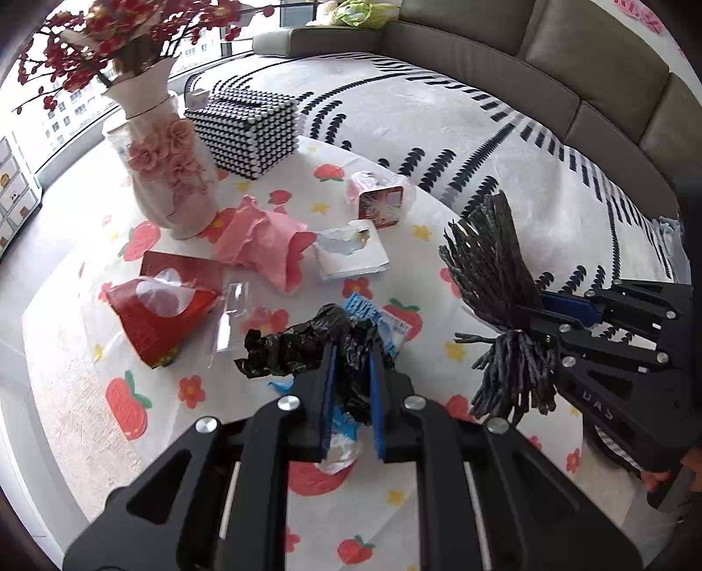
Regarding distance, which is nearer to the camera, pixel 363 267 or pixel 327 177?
pixel 363 267

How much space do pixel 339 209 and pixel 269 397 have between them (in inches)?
10.21

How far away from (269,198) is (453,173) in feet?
1.04

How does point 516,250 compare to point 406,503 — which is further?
point 406,503

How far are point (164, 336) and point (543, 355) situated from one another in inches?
12.08

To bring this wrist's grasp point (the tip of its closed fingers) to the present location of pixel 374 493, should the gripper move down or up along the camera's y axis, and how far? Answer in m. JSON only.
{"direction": "down", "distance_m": 0.161}

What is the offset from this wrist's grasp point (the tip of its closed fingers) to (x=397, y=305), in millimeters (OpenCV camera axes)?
(50, -12, 171)

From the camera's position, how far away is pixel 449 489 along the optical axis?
45 mm

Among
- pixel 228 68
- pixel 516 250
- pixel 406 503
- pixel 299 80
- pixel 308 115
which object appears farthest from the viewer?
pixel 228 68

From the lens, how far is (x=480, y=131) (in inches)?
19.91

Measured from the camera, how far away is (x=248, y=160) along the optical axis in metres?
0.36

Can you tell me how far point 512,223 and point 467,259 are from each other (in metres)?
0.04

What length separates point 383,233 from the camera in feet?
1.16

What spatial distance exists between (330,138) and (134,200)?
42.2cm

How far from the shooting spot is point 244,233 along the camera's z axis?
0.28 metres

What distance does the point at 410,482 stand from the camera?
204 millimetres

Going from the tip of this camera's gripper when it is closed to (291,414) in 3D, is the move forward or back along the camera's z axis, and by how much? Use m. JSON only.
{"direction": "back", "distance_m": 0.057}

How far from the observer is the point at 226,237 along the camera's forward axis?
11.26 inches

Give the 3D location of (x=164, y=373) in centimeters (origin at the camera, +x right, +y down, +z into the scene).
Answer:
(-20.6, 9.6, 23.0)

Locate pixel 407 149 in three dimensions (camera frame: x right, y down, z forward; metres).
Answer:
(0.104, -0.255, 0.455)

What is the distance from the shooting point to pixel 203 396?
0.23m

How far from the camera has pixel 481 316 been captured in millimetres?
181

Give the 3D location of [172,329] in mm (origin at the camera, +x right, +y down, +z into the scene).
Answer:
(-176, 43, 219)

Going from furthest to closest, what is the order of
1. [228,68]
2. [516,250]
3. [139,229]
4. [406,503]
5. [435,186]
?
[228,68] → [435,186] → [139,229] → [406,503] → [516,250]

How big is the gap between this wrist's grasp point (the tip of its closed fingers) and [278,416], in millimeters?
63

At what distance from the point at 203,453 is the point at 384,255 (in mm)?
265

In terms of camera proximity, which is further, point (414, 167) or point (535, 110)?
point (535, 110)
